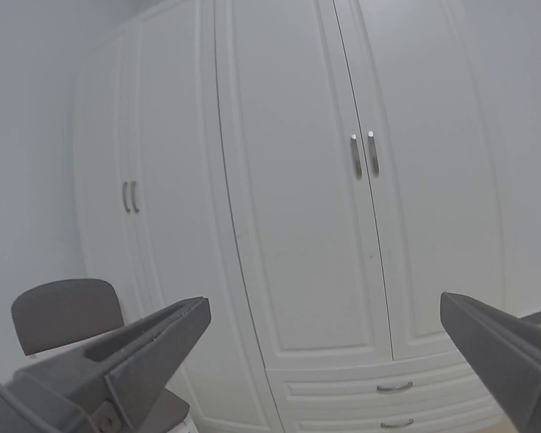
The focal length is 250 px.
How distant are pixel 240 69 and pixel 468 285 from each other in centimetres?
90.5

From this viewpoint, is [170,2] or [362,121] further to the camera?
[170,2]

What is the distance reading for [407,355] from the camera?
2.053ft

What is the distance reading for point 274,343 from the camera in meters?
0.752

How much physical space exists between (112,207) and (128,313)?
416mm

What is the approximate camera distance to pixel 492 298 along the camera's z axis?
1.721 feet

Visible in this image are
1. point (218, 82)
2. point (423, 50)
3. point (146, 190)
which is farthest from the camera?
point (146, 190)

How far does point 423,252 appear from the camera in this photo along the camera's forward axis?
0.579m

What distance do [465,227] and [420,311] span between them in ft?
0.855

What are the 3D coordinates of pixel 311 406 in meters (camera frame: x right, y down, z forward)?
(0.108, 0.640, 0.745)

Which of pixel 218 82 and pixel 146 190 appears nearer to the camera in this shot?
pixel 218 82

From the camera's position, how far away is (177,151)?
2.552 ft

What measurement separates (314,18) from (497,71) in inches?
40.71

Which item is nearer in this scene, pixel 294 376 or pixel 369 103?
pixel 369 103

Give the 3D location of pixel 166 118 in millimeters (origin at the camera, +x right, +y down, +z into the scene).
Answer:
(-355, -310, 780)

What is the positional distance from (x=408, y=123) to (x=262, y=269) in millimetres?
567

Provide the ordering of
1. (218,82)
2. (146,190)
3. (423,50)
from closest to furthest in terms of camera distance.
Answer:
1. (423,50)
2. (218,82)
3. (146,190)

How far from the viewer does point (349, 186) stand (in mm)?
620

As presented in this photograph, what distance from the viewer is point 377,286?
2.071 ft

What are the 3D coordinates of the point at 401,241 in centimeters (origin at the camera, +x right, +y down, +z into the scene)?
(33.5, 7.3, 59.5)

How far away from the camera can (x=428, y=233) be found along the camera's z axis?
569mm

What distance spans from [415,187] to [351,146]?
0.655 ft

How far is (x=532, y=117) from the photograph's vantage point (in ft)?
2.479
